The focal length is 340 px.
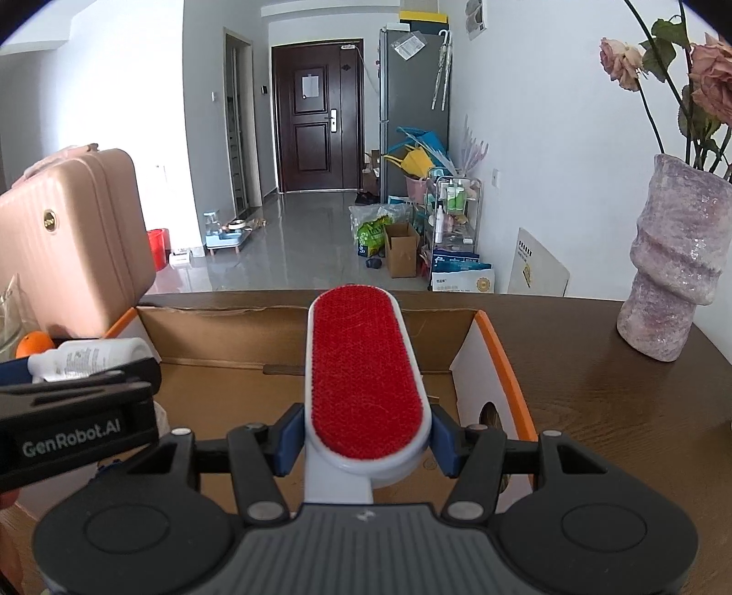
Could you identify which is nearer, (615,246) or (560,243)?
(615,246)

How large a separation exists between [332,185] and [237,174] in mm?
1518

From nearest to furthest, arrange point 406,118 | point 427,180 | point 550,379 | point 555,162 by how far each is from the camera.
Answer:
point 550,379 → point 555,162 → point 427,180 → point 406,118

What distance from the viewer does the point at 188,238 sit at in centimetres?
246.5

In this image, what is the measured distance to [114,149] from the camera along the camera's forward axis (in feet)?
1.010

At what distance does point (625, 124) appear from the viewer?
0.519 meters

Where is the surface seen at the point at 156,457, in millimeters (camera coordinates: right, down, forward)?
(-55, 33, 72)

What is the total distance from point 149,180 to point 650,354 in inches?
119.38

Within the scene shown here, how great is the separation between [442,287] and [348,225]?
1861 millimetres

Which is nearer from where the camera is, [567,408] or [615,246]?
[567,408]

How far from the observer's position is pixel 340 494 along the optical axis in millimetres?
99

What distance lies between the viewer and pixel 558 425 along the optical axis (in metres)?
0.254

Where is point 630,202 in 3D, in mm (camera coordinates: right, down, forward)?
(616, -300, 576)

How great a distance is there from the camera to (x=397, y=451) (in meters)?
0.111

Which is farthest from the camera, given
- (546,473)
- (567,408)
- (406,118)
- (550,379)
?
(406,118)

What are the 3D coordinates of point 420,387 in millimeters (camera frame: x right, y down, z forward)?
(21, 23, 133)

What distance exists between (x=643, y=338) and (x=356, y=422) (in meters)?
0.400

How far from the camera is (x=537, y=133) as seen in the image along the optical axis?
0.992 meters

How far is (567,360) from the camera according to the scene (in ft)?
1.062

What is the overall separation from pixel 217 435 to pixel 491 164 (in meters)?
1.754

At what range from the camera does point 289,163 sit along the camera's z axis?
4.092m

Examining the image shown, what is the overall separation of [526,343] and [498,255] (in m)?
1.301

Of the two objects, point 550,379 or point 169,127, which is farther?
point 169,127
